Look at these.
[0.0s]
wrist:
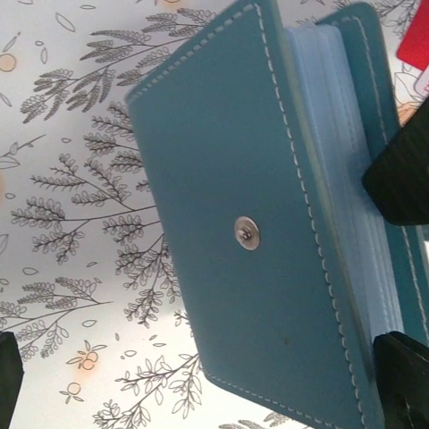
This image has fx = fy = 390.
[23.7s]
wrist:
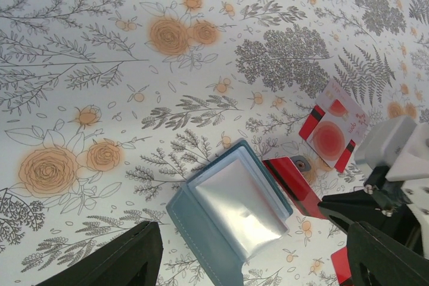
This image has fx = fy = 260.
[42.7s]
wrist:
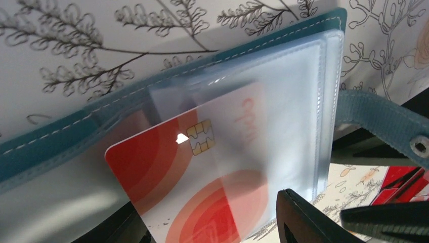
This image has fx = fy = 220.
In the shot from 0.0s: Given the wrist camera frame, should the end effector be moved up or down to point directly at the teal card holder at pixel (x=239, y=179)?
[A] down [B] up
[B]
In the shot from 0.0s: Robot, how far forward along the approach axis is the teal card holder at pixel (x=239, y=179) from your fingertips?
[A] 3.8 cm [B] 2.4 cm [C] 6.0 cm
[B]
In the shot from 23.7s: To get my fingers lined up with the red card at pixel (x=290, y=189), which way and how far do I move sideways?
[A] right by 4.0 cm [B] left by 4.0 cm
[A]
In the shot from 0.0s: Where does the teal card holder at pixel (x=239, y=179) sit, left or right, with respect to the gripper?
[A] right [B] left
[A]
